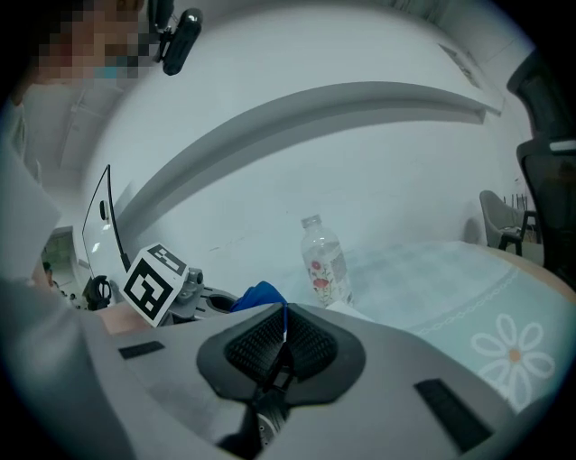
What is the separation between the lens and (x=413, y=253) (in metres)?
0.36

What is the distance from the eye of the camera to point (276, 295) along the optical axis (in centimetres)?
18.6

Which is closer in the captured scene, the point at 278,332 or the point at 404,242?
the point at 278,332

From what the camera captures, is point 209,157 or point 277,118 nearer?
point 277,118

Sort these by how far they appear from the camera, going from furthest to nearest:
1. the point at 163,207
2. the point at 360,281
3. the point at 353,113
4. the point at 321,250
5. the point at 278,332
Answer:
the point at 163,207
the point at 353,113
the point at 360,281
the point at 321,250
the point at 278,332

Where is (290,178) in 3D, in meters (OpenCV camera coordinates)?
(0.010, -0.247, 0.627)

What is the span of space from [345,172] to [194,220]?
2.773 feet

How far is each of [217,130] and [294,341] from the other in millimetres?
735

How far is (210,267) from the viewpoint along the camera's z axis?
2.391ft

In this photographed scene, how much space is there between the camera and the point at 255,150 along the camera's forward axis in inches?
24.49

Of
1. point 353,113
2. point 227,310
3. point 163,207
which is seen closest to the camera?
point 227,310

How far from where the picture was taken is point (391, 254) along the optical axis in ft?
1.38

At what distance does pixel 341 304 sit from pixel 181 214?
0.91 m

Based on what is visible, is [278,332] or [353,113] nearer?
[278,332]

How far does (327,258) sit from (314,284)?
0.07m

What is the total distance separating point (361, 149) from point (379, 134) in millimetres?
152

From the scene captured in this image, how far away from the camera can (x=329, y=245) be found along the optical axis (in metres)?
0.25

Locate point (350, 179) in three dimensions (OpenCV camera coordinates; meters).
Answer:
(0.299, -0.241, 0.600)

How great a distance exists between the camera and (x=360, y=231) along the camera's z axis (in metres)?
0.62

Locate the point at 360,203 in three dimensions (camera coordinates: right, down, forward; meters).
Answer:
(0.350, -0.130, 0.608)

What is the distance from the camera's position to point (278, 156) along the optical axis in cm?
61.8

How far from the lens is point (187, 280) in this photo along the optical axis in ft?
0.53

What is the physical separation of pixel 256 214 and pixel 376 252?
0.57 metres
